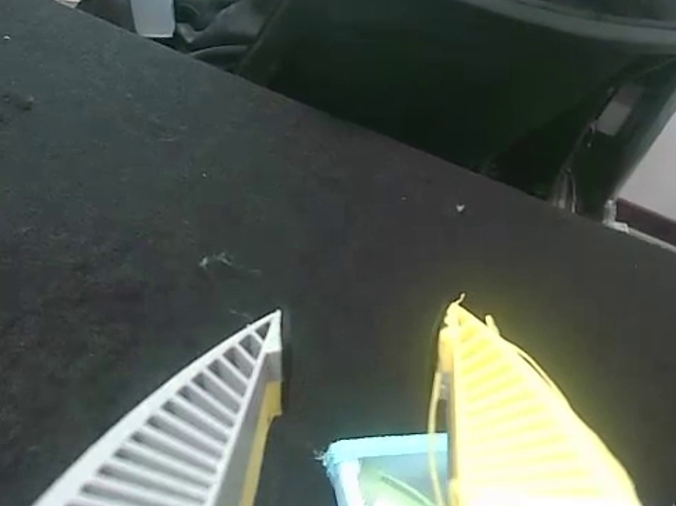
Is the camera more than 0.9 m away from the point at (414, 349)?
No
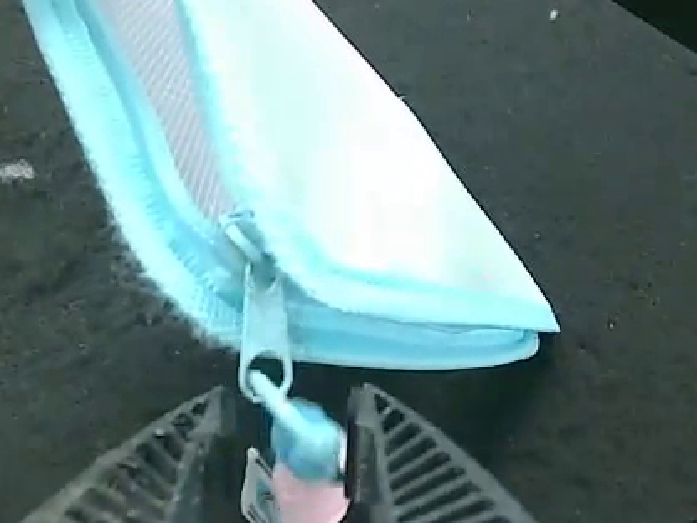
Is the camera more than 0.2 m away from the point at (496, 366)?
Yes
